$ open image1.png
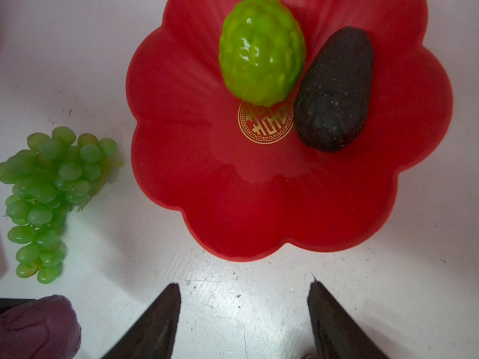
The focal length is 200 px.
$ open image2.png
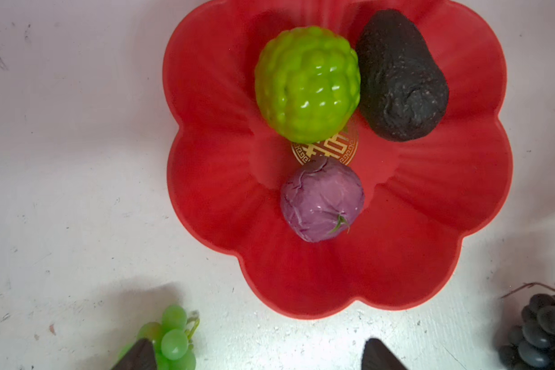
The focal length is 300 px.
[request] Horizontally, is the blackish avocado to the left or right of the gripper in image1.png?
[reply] right
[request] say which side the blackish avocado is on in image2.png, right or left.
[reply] right
